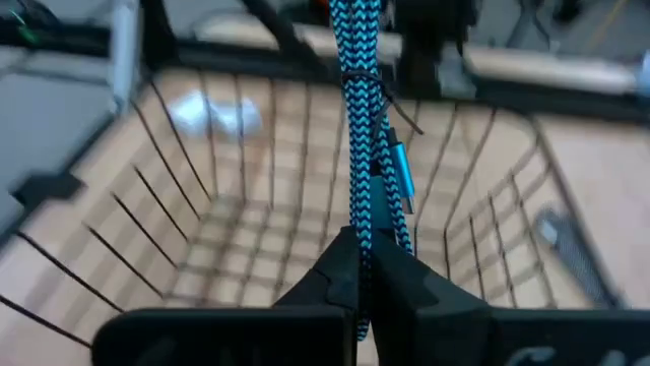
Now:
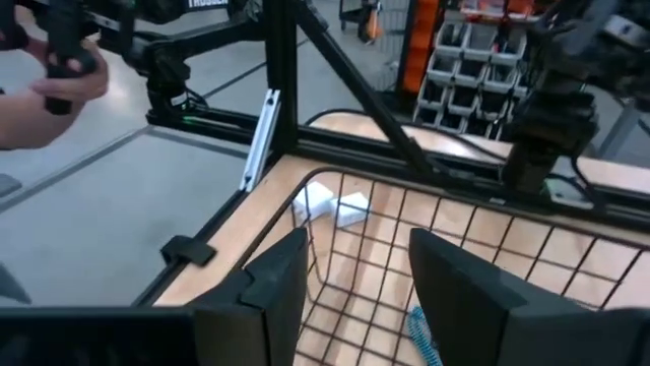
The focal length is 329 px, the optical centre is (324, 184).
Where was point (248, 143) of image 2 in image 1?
[111, 56]
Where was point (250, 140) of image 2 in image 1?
[115, 55]
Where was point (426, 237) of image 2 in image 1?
on the gripper
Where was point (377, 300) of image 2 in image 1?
[270, 206]
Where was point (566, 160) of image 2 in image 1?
[452, 46]
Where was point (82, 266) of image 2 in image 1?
out of view
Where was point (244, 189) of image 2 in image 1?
[114, 112]
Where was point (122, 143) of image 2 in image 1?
out of view
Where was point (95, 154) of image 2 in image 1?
out of view
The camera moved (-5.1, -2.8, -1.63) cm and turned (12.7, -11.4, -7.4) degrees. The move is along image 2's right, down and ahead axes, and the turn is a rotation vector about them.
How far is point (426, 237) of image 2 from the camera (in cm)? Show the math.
Match in image 1: it moves with the camera, so can't triangulate
Depth ≈ 9.5 cm
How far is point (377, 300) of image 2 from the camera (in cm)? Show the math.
Match in image 1: (270, 206)
Lens distortion: small
With the camera's turn undone = (270, 206) rotated by (-12.7, 11.4, 7.4) degrees = (328, 278)
Disparity in x = 328 - 377 = -49 px
Pixels from centre = 328 - 324 = 4 px
Depth = (focal length × move right - pixels from centre × move ahead) / disparity = (329 × (-5.1) - 4 × (-1.63)) / (-49) = (-1677.9 - (-6.52)) / (-49) = -1671.38 / (-49) = 34.1 cm
